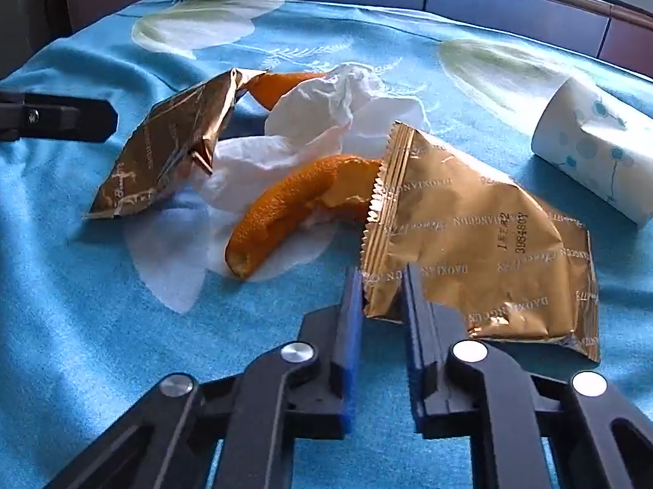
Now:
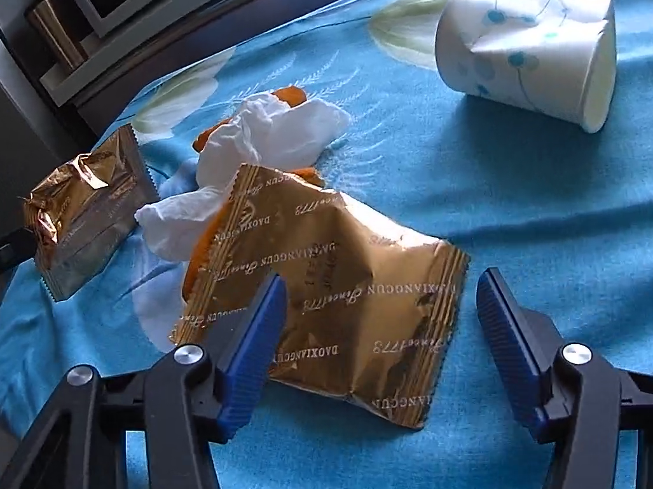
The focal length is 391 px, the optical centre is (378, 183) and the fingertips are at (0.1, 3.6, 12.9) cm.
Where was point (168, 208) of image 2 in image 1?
[230, 147]
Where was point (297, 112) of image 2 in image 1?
[392, 103]
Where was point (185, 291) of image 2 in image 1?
[235, 244]
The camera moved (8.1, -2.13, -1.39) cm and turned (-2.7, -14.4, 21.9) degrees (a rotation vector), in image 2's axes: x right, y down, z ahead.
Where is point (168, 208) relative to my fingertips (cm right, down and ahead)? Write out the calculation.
Match in image 1: (230, 147)
Lens distortion: too large to triangulate
Estimated depth ~ 17.9 cm
Right of the camera ~ -10.7 cm
Down from the camera ~ 1.3 cm
Offset = (right, down, depth) - fingertips = (-10.7, 1.3, 17.9) - (0.1, 3.6, 12.9) = (-10.8, -2.3, 5.0) cm
Between the fingers? no
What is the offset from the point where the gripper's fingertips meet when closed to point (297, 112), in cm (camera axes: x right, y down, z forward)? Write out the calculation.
Match in image 1: (392, 103)
Lens distortion: small
Without the rotation = (392, 103) rotated by (2.7, 14.4, -21.9) degrees = (455, 63)
Shift in x = 455 - 297 = 158 px
Pixels from centre = 455 - 378 = 77 px
Depth = (focal length * move right - pixels from centre * move ahead) / shift = (391 * 8.1 - 77 * (-1.39)) / 158 = (3167.1 - (-107.03)) / 158 = 3274.13 / 158 = 20.7 cm
Right of the camera ~ -4.4 cm
Down from the camera ~ -3.9 cm
Offset = (right, down, depth) - fingertips = (-4.4, -3.9, 20.7) - (0.1, 3.6, 12.9) = (-4.5, -7.5, 7.8) cm
Between the fingers? no
